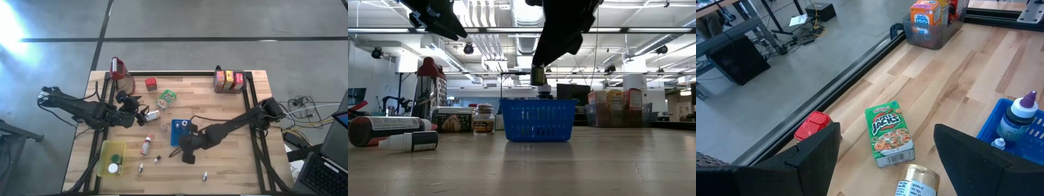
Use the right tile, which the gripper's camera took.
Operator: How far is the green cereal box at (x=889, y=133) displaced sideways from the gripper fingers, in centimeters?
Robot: My estimate is 2.4 cm to the right.
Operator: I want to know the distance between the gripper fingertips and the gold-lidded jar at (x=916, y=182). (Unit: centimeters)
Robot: It measures 18.5 cm.
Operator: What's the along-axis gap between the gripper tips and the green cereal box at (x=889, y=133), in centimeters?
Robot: That'd be 19.7 cm.
